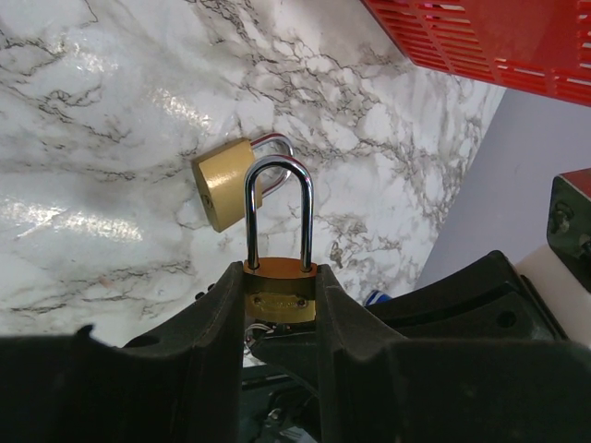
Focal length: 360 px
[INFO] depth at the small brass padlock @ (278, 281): 13 centimeters
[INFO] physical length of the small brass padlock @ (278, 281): 6 centimeters
